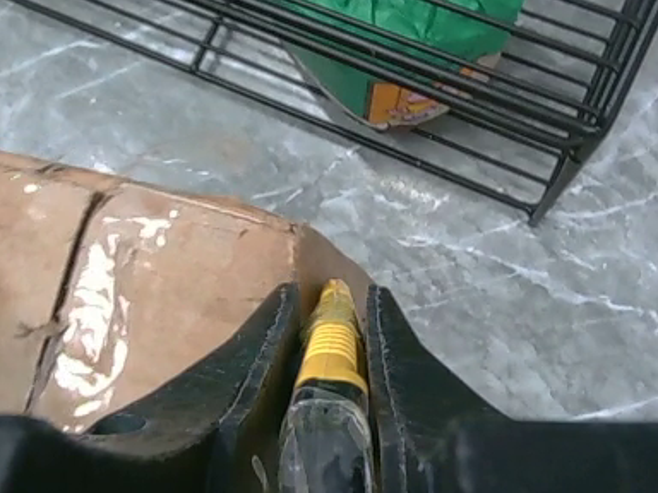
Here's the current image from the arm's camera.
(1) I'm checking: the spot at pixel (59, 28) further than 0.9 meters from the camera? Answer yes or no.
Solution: no
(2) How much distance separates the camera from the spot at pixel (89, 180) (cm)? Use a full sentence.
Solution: Measured from the camera, the spot at pixel (89, 180) is 16.6 centimeters away.
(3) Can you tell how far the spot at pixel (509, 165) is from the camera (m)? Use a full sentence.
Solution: The spot at pixel (509, 165) is at a depth of 0.352 meters.
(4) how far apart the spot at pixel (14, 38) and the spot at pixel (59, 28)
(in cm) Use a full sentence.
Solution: The spot at pixel (14, 38) and the spot at pixel (59, 28) sit about 3.1 centimeters from each other.
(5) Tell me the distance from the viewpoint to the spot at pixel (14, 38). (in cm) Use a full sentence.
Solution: The spot at pixel (14, 38) has a depth from the camera of 42.6 centimeters.
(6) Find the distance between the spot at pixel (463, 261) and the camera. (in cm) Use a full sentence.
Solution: Measured from the camera, the spot at pixel (463, 261) is 36.1 centimeters away.
